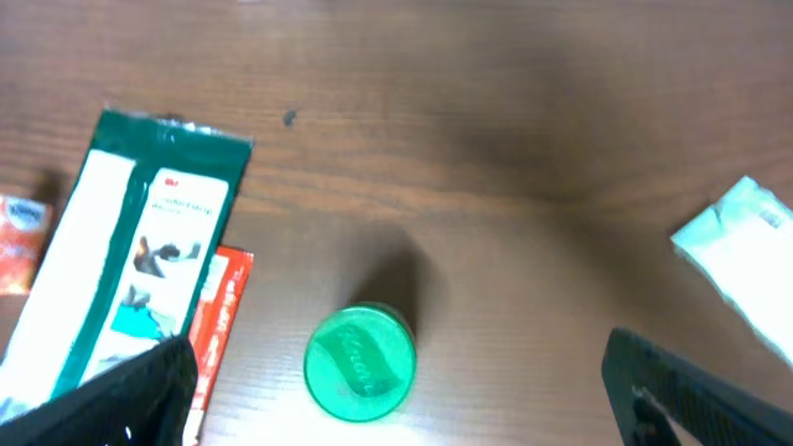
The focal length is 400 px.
Prompt: Planning a pinch grasp on the green lid @ (359, 367): how wide is it (mm)?
Response: 62 millimetres.

Prompt: Which one is less deep in the scene, the green lid @ (359, 367) or the mint pouch @ (122, 273)?
Response: The green lid.

